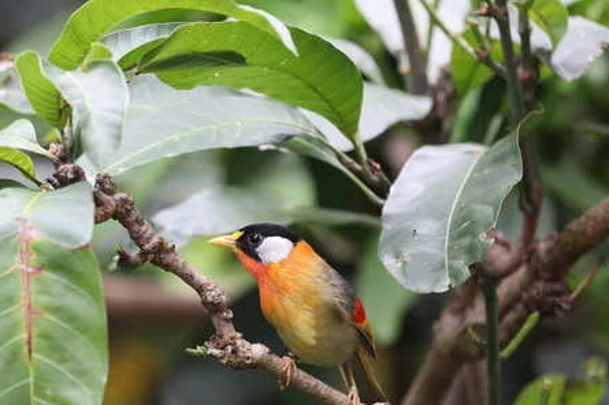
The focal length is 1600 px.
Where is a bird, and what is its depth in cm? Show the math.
Position in the image: (307, 305)
Opposite edges: (248, 225), (386, 401)
Span in the image = √((386 - 248)² + (401 - 225)²) = 224 px
True span ≈ 12.5 cm
Depth = focal length · true span / span in the image = 1600 · 12.5 / 224 = 89.3 cm
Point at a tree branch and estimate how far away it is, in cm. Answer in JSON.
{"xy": [275, 364], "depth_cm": 70.7}
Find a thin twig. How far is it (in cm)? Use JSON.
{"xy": [493, 372], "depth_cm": 84.9}
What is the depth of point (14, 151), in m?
0.688
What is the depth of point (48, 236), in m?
0.641
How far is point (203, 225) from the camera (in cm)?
94.2
